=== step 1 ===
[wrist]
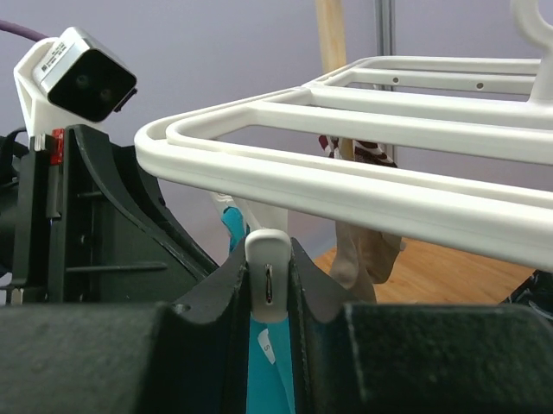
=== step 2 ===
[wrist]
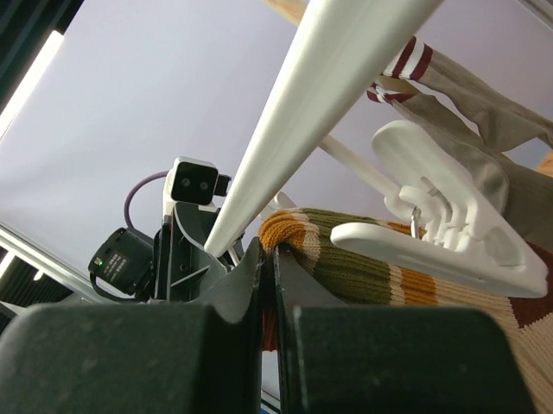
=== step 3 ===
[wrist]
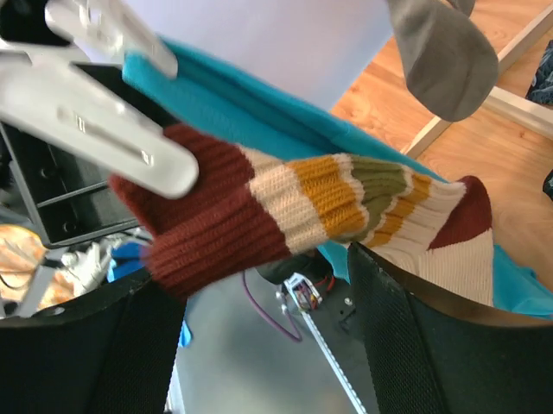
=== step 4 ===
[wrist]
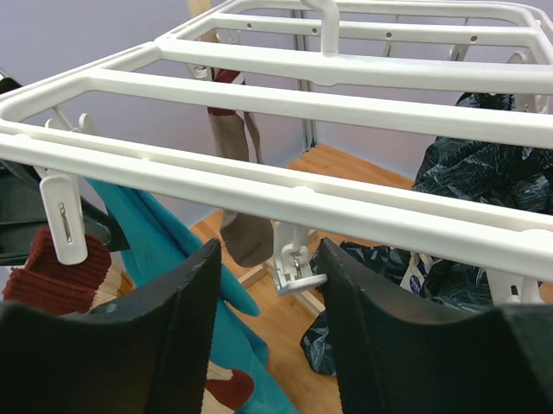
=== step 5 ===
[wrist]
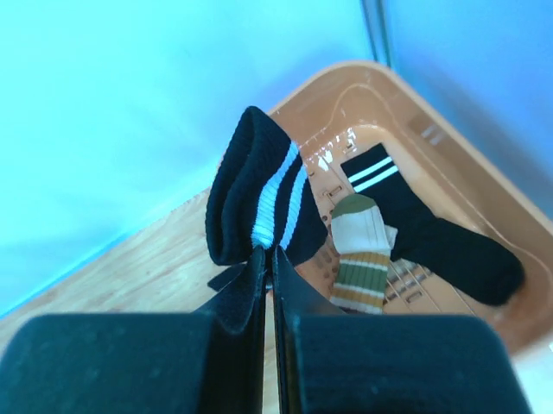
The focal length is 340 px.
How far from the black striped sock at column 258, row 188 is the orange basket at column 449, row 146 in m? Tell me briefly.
Close to 0.326 m.
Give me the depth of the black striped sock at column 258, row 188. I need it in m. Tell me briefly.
Looks like 0.145 m.
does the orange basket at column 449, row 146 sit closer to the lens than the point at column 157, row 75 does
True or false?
true
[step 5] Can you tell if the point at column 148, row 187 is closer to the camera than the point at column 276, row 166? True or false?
false
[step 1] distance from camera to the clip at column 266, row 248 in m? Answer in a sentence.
The camera is 0.118 m from the clip at column 266, row 248.
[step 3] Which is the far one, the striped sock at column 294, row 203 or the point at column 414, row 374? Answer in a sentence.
My answer is the striped sock at column 294, row 203.
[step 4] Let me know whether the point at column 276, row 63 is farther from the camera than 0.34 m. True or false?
false
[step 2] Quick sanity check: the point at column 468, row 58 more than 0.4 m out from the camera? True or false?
true
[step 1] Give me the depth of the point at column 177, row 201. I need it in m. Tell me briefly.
0.630 m.
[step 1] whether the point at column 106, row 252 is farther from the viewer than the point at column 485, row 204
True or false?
true
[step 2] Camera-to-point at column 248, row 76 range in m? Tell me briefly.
Maybe 0.684 m.
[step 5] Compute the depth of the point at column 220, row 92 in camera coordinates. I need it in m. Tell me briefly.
Approximately 0.542 m.
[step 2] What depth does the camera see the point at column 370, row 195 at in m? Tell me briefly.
Roughly 0.748 m from the viewpoint.
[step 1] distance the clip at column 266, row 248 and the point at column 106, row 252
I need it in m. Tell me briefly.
About 0.098 m.
